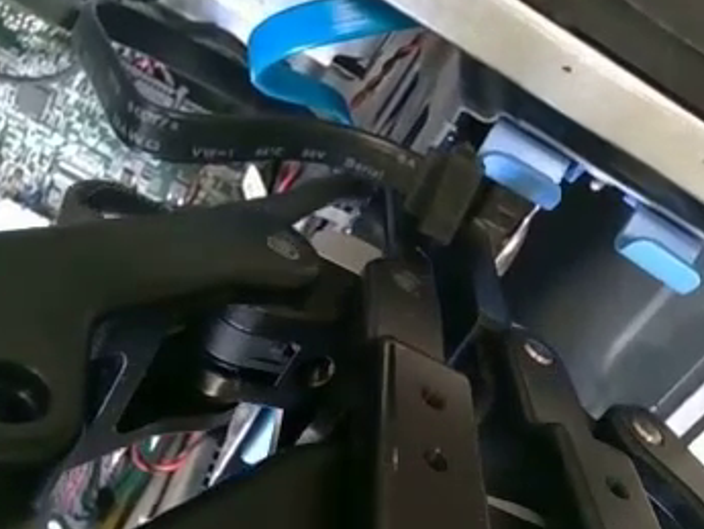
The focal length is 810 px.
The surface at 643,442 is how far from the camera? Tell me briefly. Somewhere near 113mm.
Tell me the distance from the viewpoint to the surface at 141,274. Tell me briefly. It's roughly 94mm from the lens.
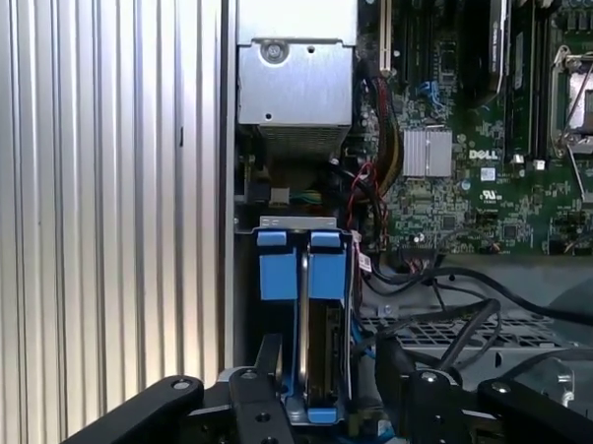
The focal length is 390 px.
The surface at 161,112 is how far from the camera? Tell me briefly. Somewhere near 378mm.
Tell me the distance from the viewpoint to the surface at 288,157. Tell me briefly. It's roughly 322mm from the lens.
